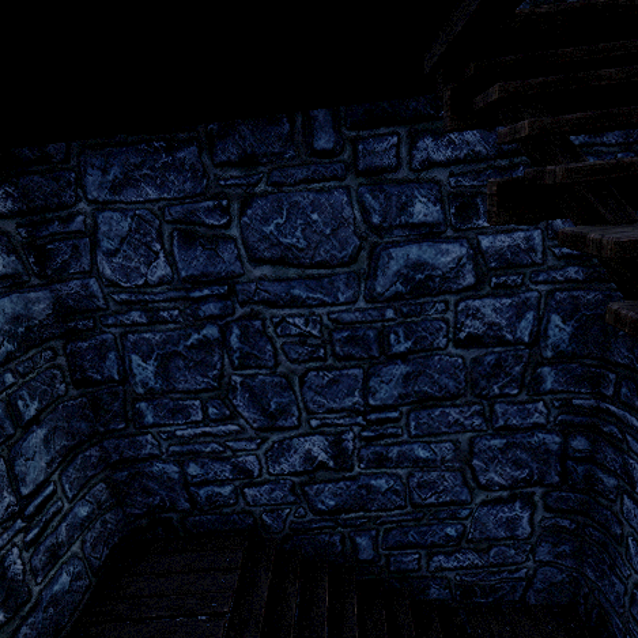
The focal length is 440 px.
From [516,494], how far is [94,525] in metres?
5.14

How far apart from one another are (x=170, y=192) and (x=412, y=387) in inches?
130

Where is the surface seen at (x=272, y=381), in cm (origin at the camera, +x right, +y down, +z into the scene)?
(-53, 73, 500)

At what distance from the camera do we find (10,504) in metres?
3.89

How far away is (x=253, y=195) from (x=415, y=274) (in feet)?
6.02

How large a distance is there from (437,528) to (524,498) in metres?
1.16

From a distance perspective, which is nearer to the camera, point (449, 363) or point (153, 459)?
point (449, 363)

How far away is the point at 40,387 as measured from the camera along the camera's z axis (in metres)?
4.47

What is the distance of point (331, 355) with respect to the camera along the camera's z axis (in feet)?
16.0

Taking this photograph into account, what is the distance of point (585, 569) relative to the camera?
532 centimetres

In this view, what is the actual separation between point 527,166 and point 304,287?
2471 mm

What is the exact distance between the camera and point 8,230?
4319 millimetres

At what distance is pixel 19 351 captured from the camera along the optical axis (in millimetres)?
4267

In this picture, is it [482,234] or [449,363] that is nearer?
[482,234]

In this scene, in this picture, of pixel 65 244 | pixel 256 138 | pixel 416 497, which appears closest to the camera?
pixel 256 138

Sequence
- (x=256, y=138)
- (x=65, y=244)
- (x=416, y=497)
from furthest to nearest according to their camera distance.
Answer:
(x=416, y=497)
(x=65, y=244)
(x=256, y=138)

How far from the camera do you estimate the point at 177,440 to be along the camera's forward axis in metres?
5.27

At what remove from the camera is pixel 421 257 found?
454cm

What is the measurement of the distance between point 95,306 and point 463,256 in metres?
3.99

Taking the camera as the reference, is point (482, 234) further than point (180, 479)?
No

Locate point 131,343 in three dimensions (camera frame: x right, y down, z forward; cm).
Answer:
(-212, 29, 495)

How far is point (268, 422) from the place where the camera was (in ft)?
16.9

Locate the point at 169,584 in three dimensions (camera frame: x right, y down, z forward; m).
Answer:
(-1.71, 3.04, 4.82)
